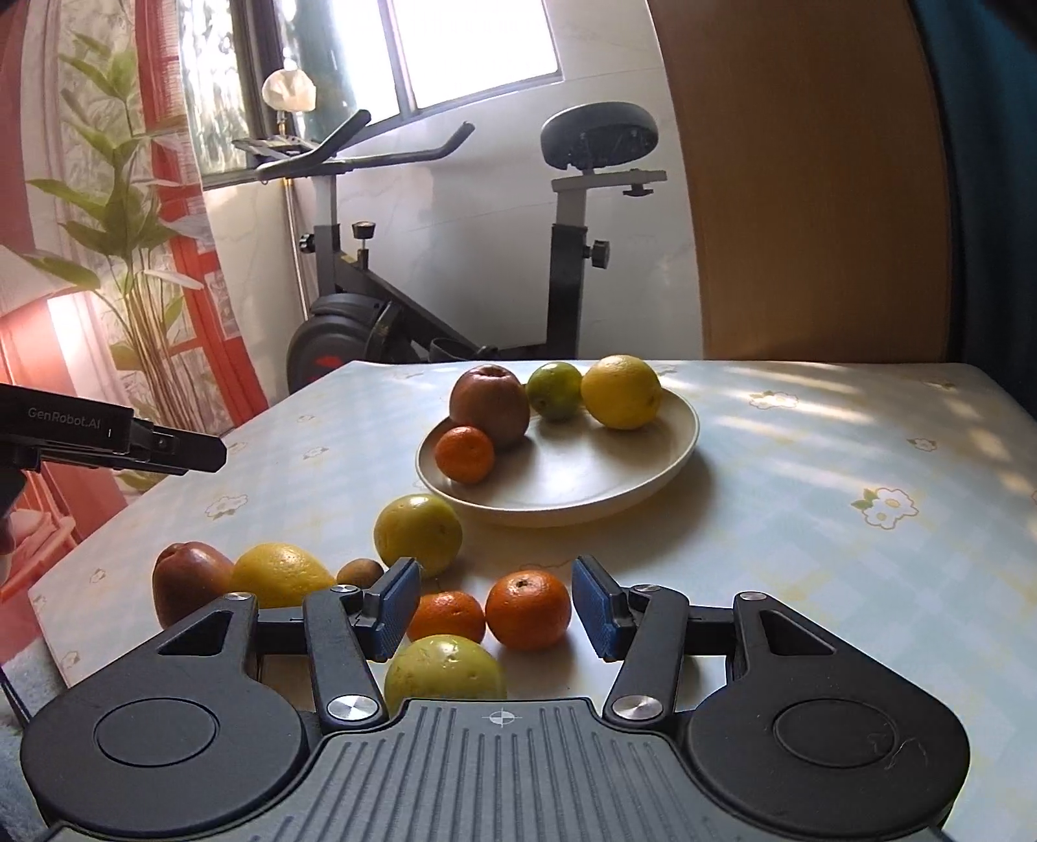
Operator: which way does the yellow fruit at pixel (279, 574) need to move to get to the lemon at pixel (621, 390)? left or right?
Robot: right
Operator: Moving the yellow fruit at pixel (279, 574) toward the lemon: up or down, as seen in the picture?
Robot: up
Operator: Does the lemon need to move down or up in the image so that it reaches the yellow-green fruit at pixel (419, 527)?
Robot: down
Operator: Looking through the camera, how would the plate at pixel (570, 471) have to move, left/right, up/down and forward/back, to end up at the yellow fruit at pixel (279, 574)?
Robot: 15.3 centimeters left, 4.5 centimeters down and 11.5 centimeters back
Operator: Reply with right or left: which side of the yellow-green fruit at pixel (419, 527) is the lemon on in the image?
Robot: right
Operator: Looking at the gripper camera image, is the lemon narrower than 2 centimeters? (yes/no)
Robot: no
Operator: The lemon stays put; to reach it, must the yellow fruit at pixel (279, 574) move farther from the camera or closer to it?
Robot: farther
